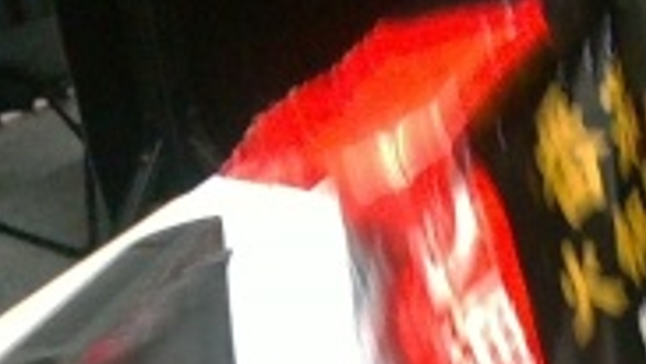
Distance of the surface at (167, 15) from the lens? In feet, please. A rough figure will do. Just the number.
5

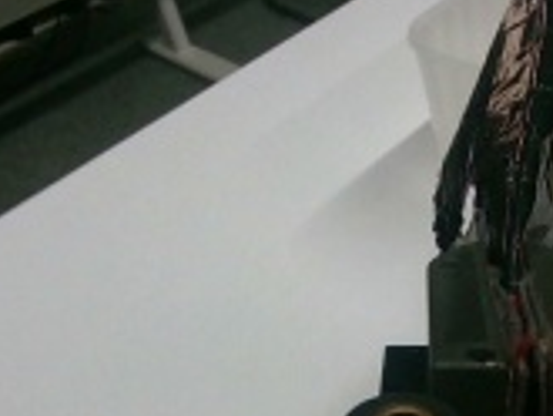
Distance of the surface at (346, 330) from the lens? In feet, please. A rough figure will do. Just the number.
1

